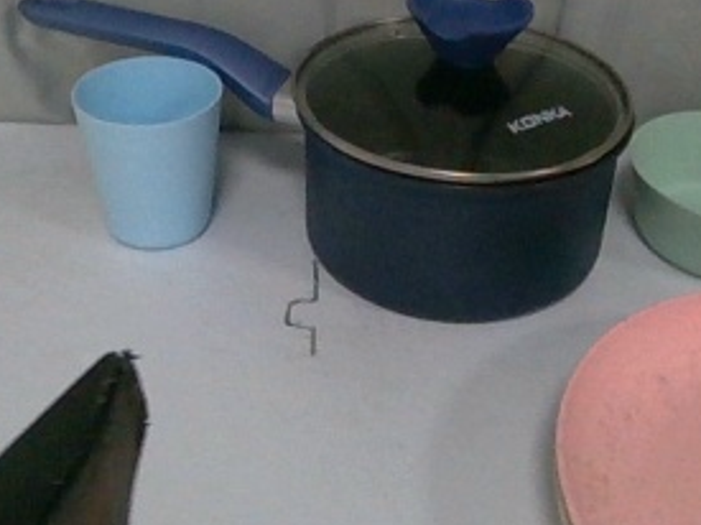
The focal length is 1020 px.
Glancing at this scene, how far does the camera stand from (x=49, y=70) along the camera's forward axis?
1.986ft

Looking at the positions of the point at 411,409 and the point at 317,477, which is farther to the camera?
the point at 411,409

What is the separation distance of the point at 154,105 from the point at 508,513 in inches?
11.15

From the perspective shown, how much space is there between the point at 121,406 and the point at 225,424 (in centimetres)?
36.1

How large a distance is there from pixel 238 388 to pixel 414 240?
0.344 feet

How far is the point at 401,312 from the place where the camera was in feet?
1.67

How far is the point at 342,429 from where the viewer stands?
1.475ft

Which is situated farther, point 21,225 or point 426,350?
point 21,225

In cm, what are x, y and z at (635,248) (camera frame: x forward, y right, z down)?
(55.9, 15.5, -0.8)

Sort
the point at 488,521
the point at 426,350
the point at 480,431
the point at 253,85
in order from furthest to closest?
the point at 253,85 → the point at 426,350 → the point at 480,431 → the point at 488,521

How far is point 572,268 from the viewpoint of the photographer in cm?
51.0

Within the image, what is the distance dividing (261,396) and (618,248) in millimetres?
219

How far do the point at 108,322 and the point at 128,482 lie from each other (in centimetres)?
41.4

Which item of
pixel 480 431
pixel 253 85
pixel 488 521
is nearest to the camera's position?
pixel 488 521

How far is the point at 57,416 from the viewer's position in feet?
0.29

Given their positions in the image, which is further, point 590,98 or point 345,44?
point 345,44

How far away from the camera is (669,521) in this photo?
0.40 meters

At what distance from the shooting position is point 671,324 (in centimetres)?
46.0

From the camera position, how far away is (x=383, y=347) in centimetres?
49.3

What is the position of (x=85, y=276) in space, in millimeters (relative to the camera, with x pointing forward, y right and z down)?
(529, -138, 7)

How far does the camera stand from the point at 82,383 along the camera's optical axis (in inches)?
3.73

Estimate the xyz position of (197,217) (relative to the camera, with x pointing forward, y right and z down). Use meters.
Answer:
(0.546, -0.082, -0.024)

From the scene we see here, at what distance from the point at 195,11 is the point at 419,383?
0.25 m
